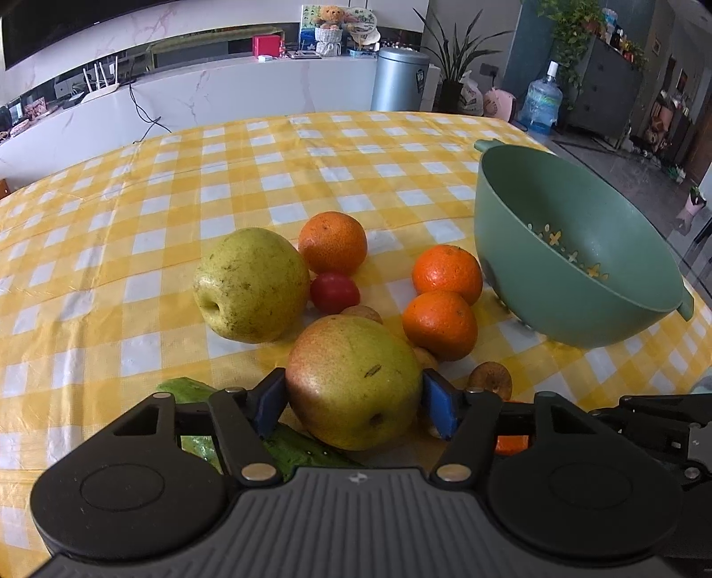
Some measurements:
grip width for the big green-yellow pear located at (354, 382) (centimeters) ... 5.6
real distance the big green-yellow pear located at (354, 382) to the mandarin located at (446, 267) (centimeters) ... 11.1
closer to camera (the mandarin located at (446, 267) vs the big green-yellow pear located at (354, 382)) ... big green-yellow pear
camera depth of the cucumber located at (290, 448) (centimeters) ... 12.2
